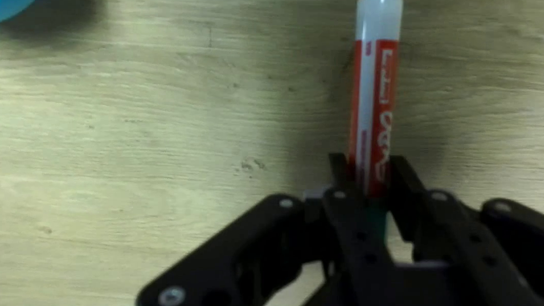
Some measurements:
[request] Could you tell me how far apart the surface at (192,97) and the marker located at (375,93) really are, in metres? Answer in a sentence.
[reply] The Euclidean distance from the surface at (192,97) to the marker located at (375,93) measures 0.128 m.
[request] Compare the depth of the marker located at (375,93) and the surface at (307,63). Which is farther? Answer in a sentence.
[reply] Between the marker located at (375,93) and the surface at (307,63), the greater distance from the camera belongs to the surface at (307,63).
[request] Which is farther out, the surface at (162,63) or the surface at (232,199)? Answer in a sentence.
[reply] Of the surface at (162,63) and the surface at (232,199), the one sitting further away is the surface at (232,199).
[request] How far is the surface at (192,97) from me, looking through this camera, in metres? Answer in a sentence.
[reply] The estimated depth of the surface at (192,97) from the camera is 0.235 m.
[request] Roughly how far is the surface at (162,63) from the surface at (497,88) in the actual scene, in metres? Answer in a sentence.
[reply] Taking depth into account, the surface at (162,63) and the surface at (497,88) are 0.202 m apart.
[request] closer to camera: the surface at (43,145) or the surface at (497,88)? Answer in a sentence.
[reply] Of the surface at (497,88) and the surface at (43,145), the one nearer the lens is the surface at (497,88).
